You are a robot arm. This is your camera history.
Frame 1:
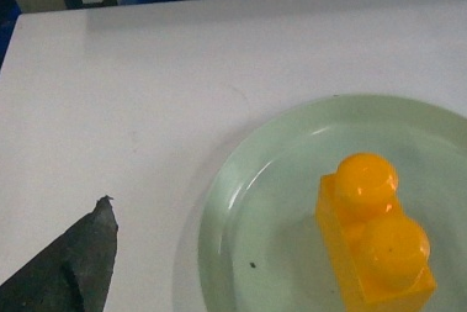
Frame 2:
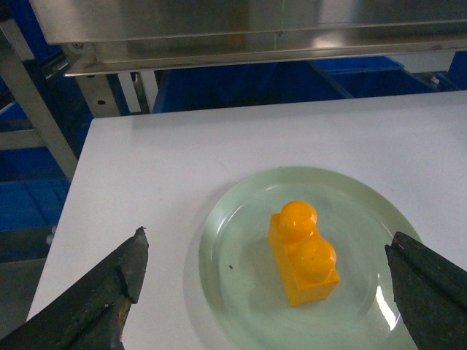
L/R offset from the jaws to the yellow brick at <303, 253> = Right: 33 mm
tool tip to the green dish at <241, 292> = 144 mm
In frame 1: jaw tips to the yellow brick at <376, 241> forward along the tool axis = 66 mm
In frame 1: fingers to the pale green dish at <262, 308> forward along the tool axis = 79 mm
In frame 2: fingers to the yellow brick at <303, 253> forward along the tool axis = 66 mm
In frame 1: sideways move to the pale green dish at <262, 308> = Left: 12 mm
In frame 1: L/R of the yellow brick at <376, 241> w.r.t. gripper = Right
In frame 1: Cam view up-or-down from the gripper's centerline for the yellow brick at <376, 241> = Down
